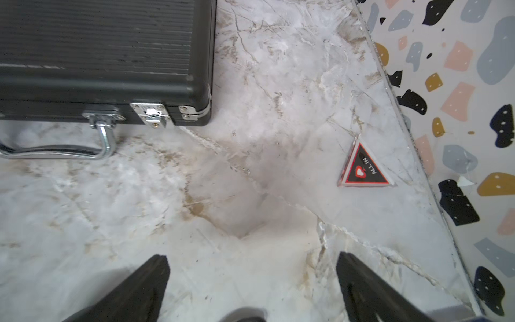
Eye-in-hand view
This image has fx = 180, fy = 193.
> Depth of the black triangle at x=365, y=172 from the viewer? Measure in millimeters.
213
> Which way to the black triangle at x=365, y=172 from the tool tip, left or right?
right
